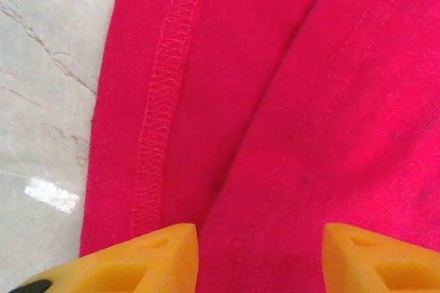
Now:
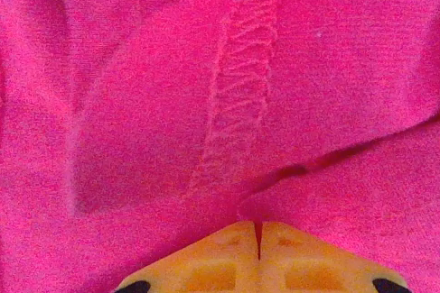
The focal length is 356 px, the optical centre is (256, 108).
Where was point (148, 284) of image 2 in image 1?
on the gripper
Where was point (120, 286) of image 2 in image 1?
on the gripper
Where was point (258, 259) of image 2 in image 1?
on the gripper
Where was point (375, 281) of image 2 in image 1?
on the gripper
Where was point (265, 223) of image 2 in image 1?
on the gripper
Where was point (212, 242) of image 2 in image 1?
on the gripper
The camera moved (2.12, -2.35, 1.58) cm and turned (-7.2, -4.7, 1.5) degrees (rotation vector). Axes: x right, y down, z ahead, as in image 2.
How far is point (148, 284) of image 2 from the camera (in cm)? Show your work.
Match in image 1: it moves with the camera, so can't triangulate
Estimated depth ≈ 6.2 cm
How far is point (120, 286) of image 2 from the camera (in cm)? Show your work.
Match in image 1: it moves with the camera, so can't triangulate
Estimated depth ≈ 6.2 cm
